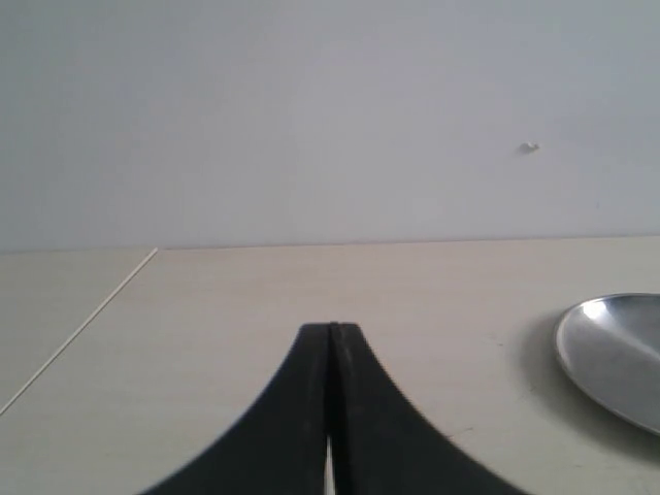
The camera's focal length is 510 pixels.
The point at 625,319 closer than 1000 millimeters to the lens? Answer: yes
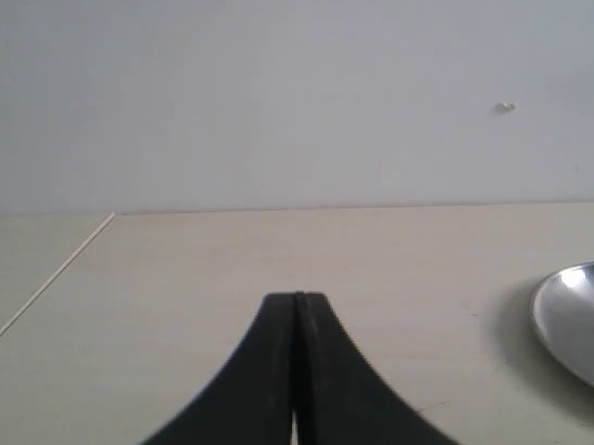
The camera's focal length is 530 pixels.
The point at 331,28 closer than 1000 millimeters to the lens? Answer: yes
